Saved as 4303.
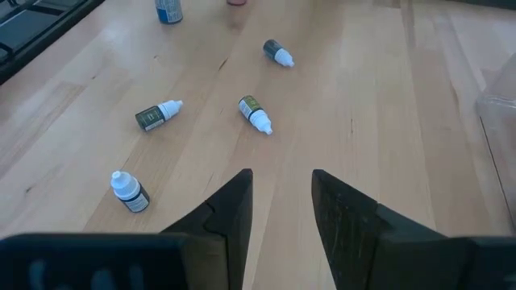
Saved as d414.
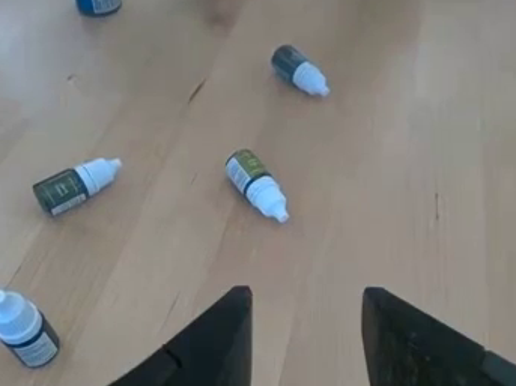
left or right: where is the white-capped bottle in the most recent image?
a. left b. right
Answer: a
